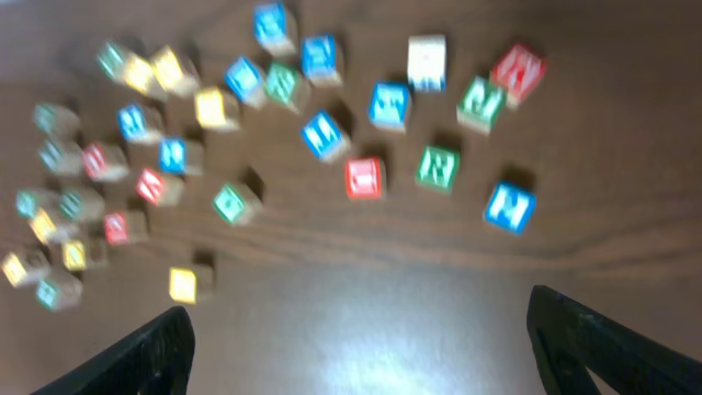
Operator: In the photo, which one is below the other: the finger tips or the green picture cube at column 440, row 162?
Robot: In the photo, the finger tips are below the green picture cube at column 440, row 162.
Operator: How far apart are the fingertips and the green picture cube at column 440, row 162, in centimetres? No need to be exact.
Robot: Approximately 22cm.
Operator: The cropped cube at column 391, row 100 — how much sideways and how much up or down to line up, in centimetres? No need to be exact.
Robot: 4cm right and 2cm up should do it.
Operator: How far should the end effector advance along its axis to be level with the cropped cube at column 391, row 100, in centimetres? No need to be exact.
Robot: The cropped cube at column 391, row 100: 24cm.
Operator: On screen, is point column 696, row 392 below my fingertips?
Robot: Yes.
